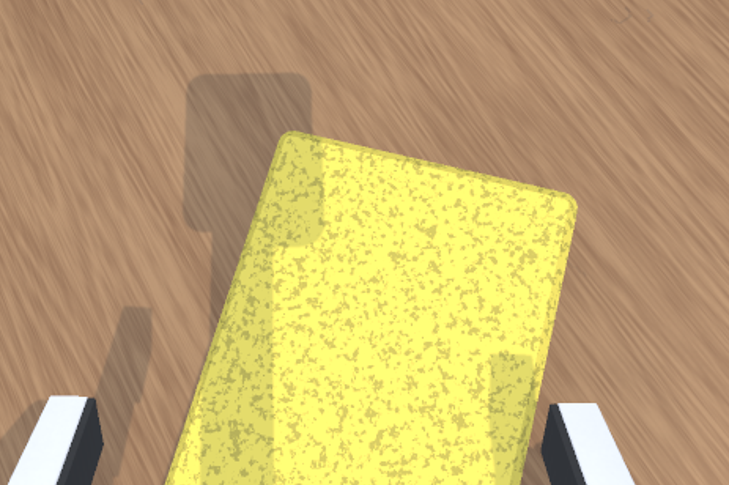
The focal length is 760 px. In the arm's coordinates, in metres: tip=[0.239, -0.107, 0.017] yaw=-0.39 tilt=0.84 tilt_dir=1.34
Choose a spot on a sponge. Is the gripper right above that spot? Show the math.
Sponge: pixel (375, 345)
Where the gripper would land if it went straight down: (349, 422)
Offset right in the image ≈ 0.006 m
Offset up in the image ≈ 0.015 m
Image right, in the arm's axes = (cos(yaw), sin(yaw)) = (cos(-0.39), sin(-0.39)) = (0.925, -0.380)
Image up, in the arm's axes = (-sin(yaw), cos(yaw)) = (0.380, 0.925)
Move = offset right · image right + offset up · image up = 0.006 · (0.925, -0.380) + 0.015 · (0.380, 0.925) = (0.011, 0.012) m
Target = tip + move = (0.239, -0.107) + (0.011, 0.012) = (0.250, -0.095) m
Distance to move = √(0.011² + 0.012²) = 0.016 m
Lined up (within 0.02 m)? 0.016 < 0.02, so yes
